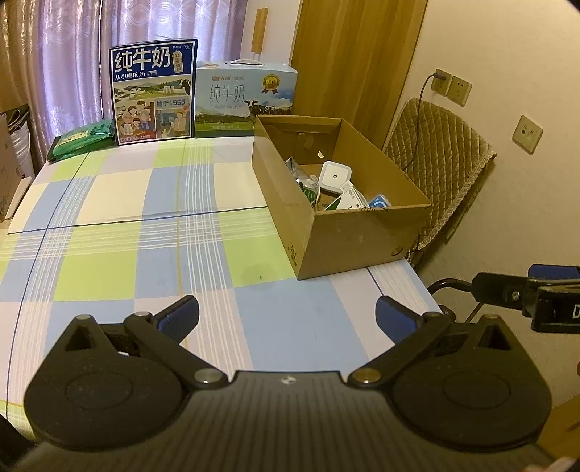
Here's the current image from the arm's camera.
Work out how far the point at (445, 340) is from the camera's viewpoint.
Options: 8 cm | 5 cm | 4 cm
8 cm

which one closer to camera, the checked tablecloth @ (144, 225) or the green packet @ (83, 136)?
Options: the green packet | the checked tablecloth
the checked tablecloth

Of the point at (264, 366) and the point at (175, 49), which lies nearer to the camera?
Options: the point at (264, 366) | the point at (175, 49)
the point at (264, 366)

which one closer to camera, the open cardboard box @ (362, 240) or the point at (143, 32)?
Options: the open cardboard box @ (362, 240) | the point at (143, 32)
the open cardboard box @ (362, 240)

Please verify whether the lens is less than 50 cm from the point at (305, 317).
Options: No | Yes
Yes

